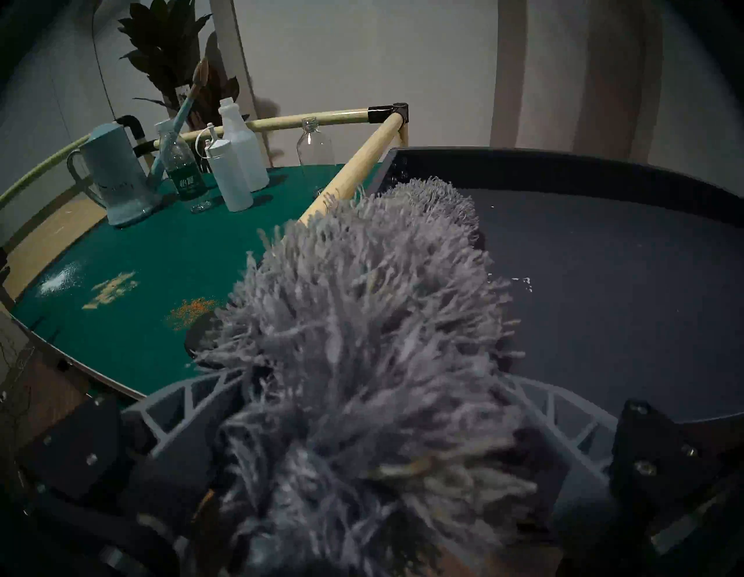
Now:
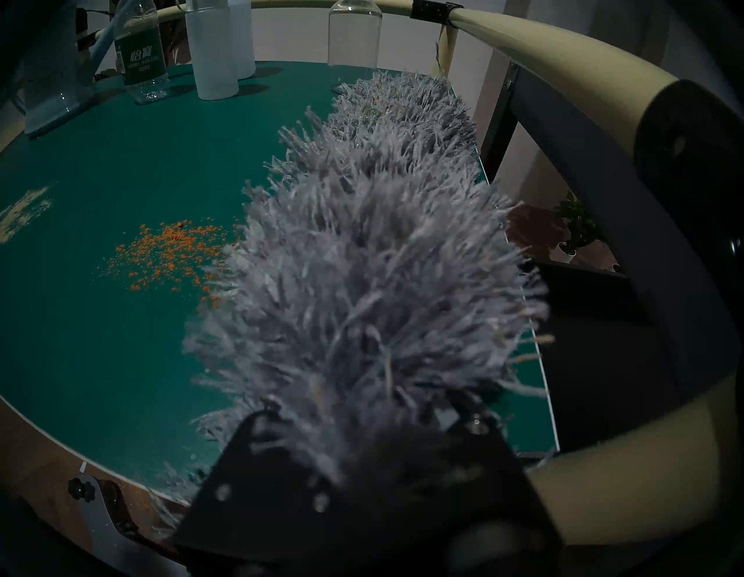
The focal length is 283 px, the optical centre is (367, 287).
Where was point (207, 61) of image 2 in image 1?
[228, 188]
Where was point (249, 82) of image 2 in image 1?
[262, 193]
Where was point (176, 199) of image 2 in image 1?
[202, 285]
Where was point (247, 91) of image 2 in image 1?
[258, 202]
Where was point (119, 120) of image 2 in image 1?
[179, 226]
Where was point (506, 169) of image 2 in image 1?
hidden
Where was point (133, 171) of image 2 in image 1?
[184, 266]
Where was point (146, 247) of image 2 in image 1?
[184, 310]
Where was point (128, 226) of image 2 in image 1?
[178, 299]
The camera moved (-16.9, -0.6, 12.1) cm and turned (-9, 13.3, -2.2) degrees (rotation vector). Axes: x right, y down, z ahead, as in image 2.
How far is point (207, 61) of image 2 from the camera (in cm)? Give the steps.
In image 1: (228, 188)
Lens distortion: too large to triangulate
Depth ~ 27.1 cm
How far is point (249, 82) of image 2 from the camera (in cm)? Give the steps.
In image 1: (262, 193)
Lens distortion: too large to triangulate
Depth ~ 35.4 cm
